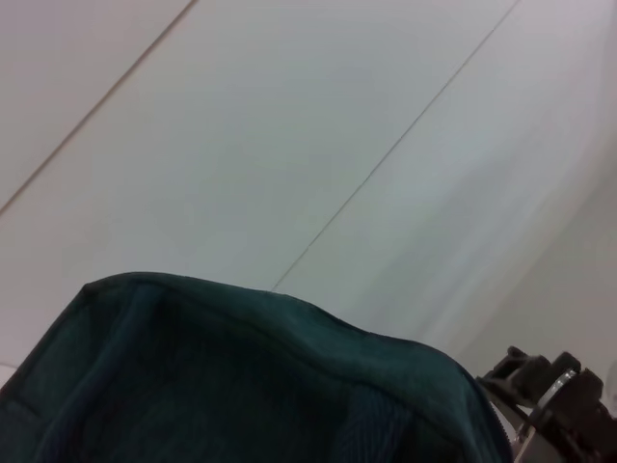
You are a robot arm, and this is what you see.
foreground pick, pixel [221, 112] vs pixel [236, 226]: pixel [221, 112]
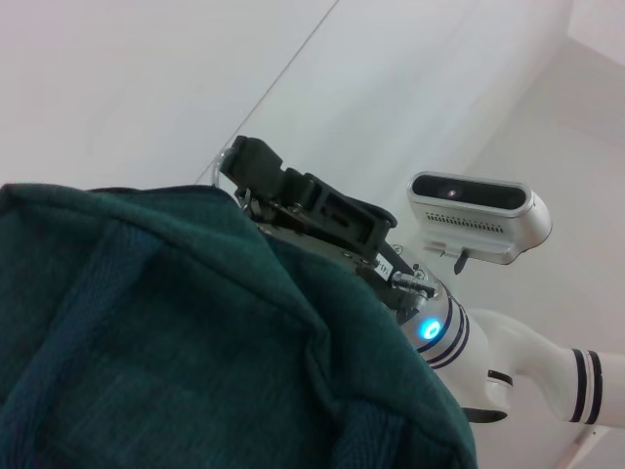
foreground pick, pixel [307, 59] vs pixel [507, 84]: pixel [307, 59]
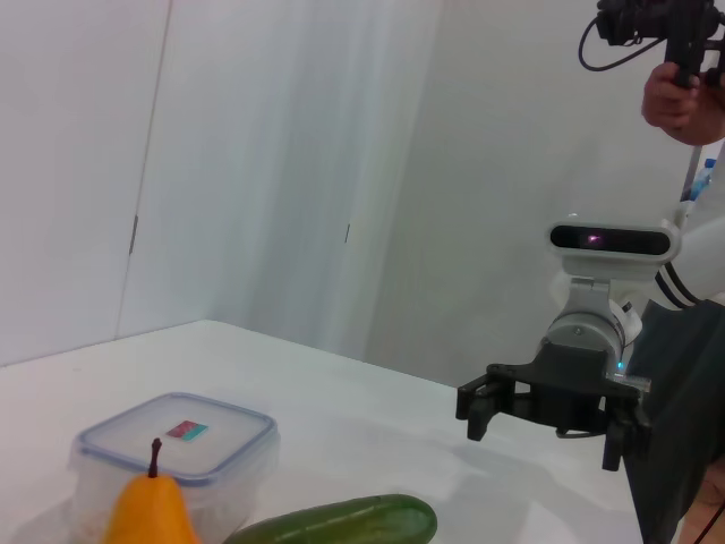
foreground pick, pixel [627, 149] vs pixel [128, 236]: pixel [128, 236]
